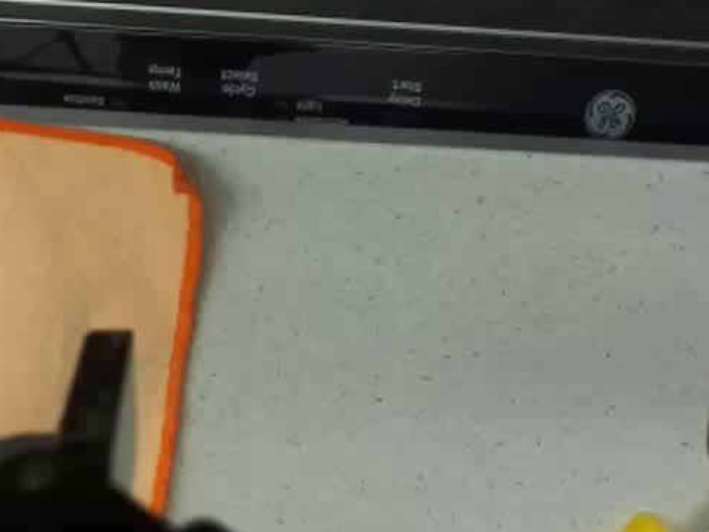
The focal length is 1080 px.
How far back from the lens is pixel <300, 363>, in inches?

Maybe 15.9 in.

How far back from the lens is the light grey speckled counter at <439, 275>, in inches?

Maybe 15.7 in.

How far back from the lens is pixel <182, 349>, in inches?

Maybe 15.4 in.

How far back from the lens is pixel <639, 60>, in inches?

Maybe 17.9 in.

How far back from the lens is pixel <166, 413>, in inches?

Maybe 15.8 in.

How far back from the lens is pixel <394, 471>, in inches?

Maybe 16.8 in.

